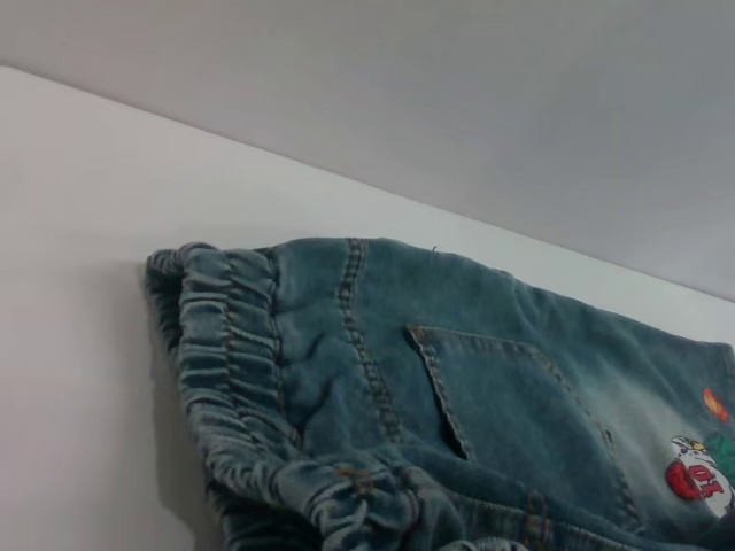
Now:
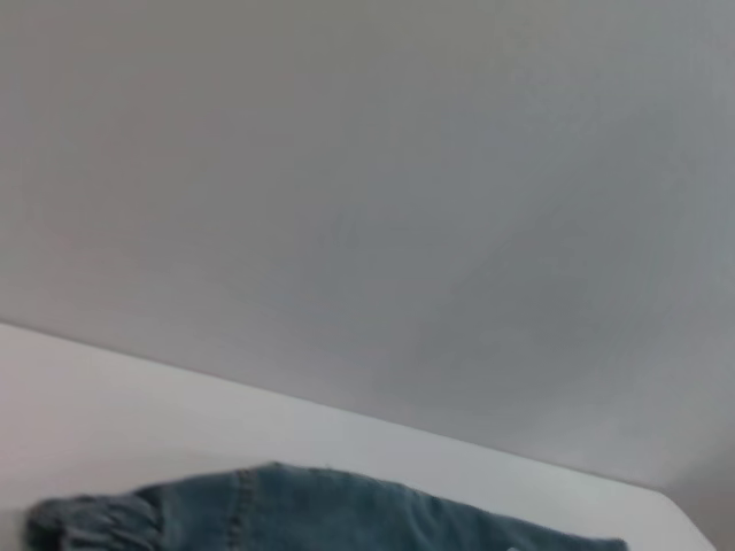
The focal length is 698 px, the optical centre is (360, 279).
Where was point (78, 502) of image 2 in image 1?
[196, 248]
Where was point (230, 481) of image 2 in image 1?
[341, 246]
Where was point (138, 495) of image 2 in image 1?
[252, 250]
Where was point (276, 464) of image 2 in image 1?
[385, 239]
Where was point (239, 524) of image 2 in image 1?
[349, 289]
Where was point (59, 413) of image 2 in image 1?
[167, 178]
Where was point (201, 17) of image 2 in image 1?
out of view
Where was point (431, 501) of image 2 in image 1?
[533, 290]
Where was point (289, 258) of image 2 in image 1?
[395, 17]
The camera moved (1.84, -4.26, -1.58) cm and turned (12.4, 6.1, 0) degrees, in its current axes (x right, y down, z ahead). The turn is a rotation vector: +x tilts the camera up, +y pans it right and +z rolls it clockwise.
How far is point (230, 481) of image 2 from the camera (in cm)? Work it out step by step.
In image 1: (341, 246)
Lens distortion: small
With the camera's turn undone = (341, 246) rotated by (-12.4, -6.1, 0) degrees = (265, 399)
Parallax in y = 399 - 481 = -82 px
Pixels from centre = 399 - 279 = 120 px
Depth = (focal length × move down - pixels from centre × move ahead) / parallax = (698 × (-4.26) - 120 × (-1.58)) / (-82) = (-2973.48 - (-189.6)) / (-82) = -2783.88 / (-82) = 33.9 cm
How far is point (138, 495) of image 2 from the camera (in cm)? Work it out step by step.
In image 1: (252, 250)
Lens distortion: small
With the camera's turn undone = (252, 250) rotated by (-12.4, -6.1, 0) degrees = (172, 404)
Parallax in y = 404 - 495 = -91 px
Pixels from centre = 404 - 279 = 125 px
Depth = (focal length × move down - pixels from centre × move ahead) / parallax = (698 × (-4.26) - 125 × (-1.58)) / (-91) = (-2973.48 - (-197.5)) / (-91) = -2775.98 / (-91) = 30.5 cm
